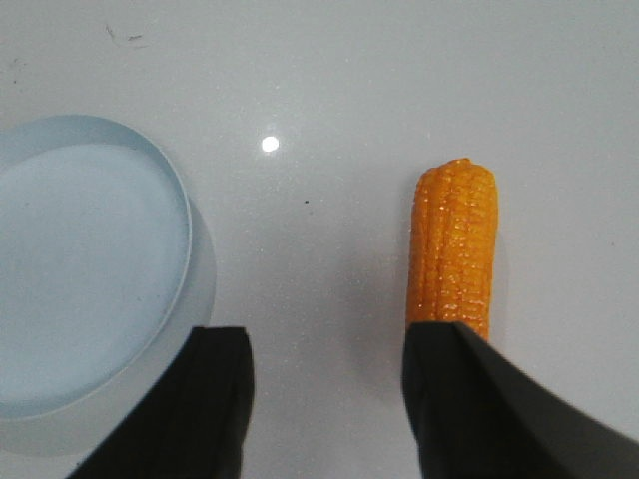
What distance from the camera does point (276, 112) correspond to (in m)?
0.328

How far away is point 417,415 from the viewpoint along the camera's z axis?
3.87 inches

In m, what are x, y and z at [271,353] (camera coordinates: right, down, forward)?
(-0.025, 0.070, 0.275)

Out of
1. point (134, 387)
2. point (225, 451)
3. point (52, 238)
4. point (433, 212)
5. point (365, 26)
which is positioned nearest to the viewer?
point (225, 451)

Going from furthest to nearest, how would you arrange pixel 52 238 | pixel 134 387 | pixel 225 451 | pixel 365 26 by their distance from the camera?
1. pixel 365 26
2. pixel 52 238
3. pixel 134 387
4. pixel 225 451

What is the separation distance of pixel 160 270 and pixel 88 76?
16.1 cm

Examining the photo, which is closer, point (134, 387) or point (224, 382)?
point (224, 382)

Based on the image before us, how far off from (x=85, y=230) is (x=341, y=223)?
0.531 feet

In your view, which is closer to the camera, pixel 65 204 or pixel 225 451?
pixel 225 451

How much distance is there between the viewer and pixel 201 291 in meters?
0.291

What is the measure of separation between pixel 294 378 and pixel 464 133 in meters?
0.181

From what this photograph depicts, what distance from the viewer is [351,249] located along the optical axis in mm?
291

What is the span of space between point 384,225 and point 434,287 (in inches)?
2.52

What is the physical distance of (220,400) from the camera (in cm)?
8.5

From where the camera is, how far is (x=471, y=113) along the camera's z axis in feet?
1.027

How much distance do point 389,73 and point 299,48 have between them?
0.218ft

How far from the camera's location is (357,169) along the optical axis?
1.011 feet

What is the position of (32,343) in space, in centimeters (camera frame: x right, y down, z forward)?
(-16.6, 6.8, 29.1)

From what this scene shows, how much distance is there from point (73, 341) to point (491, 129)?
0.925 feet

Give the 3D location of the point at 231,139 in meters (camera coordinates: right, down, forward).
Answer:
(-0.056, -0.059, 0.325)

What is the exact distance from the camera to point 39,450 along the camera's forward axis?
0.886 feet

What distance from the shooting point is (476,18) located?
33.7 centimetres

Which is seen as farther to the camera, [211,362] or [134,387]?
[134,387]
